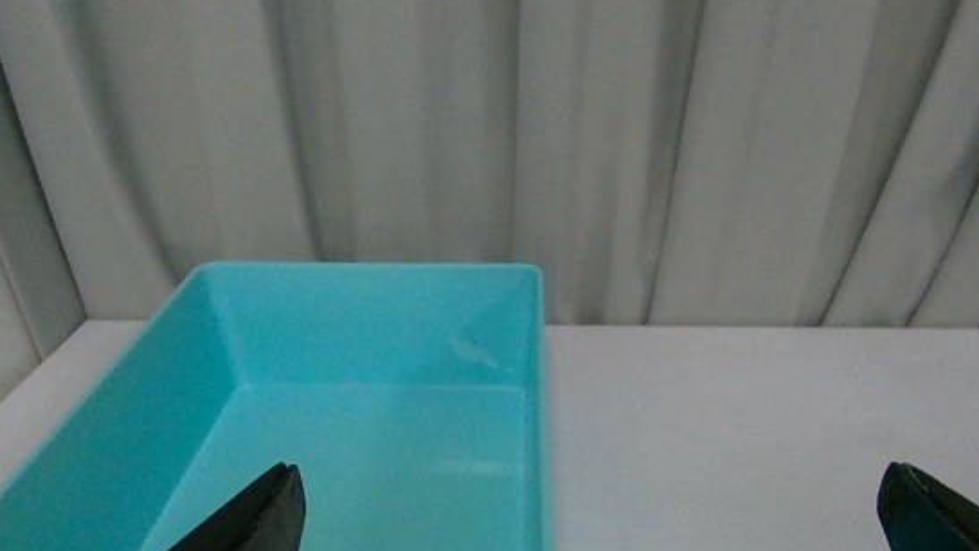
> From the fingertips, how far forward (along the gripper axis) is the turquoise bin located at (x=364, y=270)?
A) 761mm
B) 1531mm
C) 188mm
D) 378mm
D
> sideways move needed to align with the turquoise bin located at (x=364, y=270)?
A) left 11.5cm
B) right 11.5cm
A
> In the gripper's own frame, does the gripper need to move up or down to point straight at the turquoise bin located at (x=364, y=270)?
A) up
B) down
B
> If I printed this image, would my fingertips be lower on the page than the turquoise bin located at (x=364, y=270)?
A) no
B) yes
B
